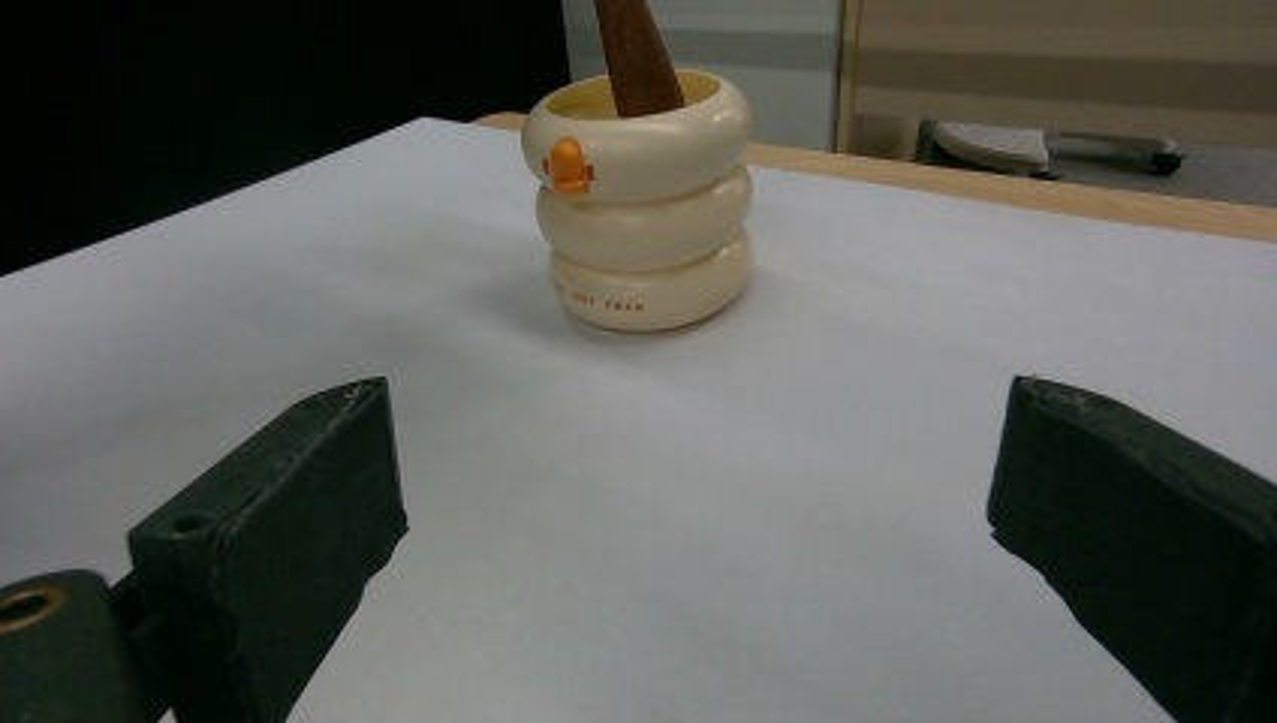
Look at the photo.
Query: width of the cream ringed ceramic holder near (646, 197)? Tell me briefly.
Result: The cream ringed ceramic holder near (646, 197) has a width of 97 millimetres.
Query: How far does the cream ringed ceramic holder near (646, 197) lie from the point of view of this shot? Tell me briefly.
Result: The range from the camera to the cream ringed ceramic holder near (646, 197) is 270 millimetres.
